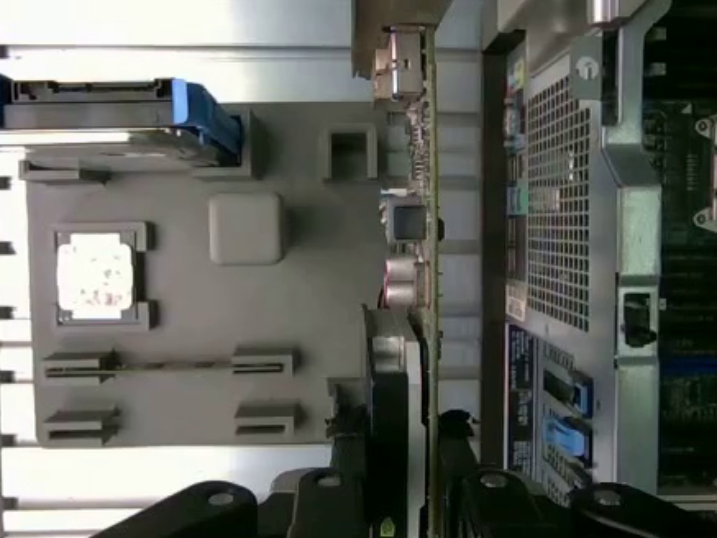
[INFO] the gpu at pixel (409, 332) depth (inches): 6
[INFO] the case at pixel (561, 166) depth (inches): 12
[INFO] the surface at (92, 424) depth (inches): 15
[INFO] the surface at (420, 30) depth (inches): 6
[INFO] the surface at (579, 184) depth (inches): 11
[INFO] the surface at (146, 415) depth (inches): 16
